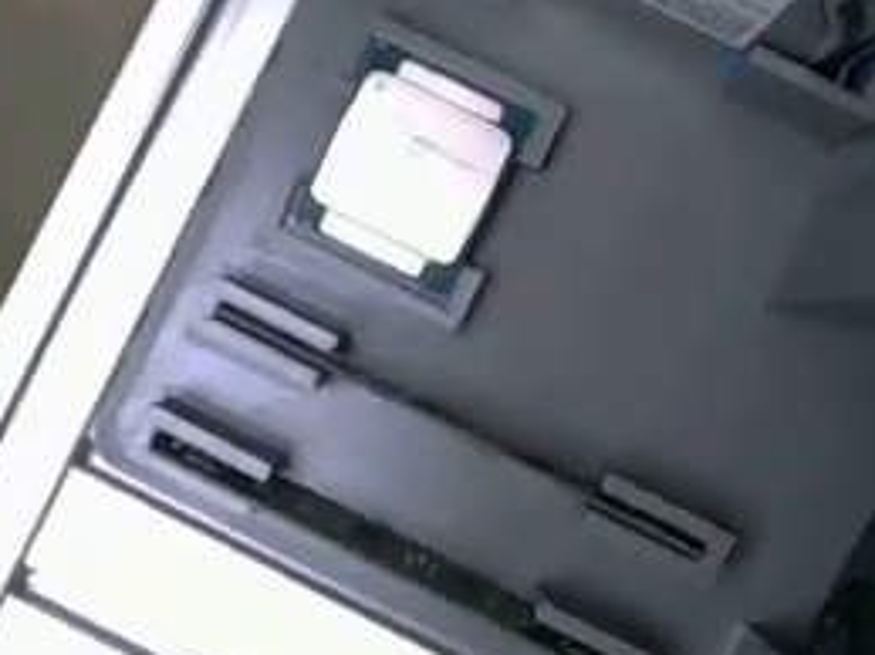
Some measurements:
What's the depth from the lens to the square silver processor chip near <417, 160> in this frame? 13.2 inches
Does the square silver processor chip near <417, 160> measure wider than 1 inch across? yes
